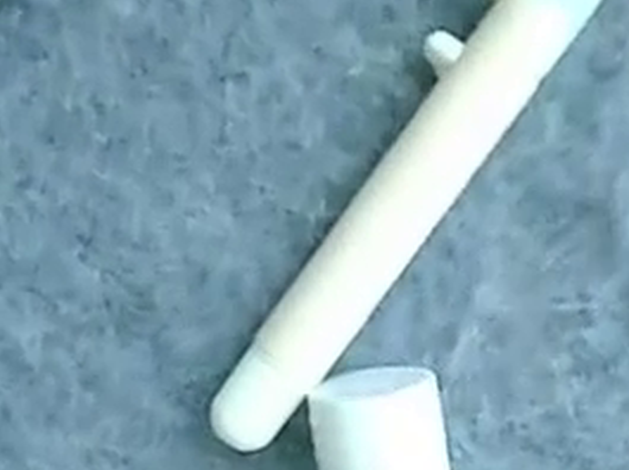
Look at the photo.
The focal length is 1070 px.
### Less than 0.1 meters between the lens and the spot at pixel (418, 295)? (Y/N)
N

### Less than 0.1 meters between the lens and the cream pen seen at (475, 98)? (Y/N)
N

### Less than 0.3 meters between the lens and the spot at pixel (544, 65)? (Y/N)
Y

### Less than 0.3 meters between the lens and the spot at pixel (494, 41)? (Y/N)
Y

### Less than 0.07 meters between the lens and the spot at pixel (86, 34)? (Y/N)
N

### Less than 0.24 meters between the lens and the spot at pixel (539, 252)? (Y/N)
Y

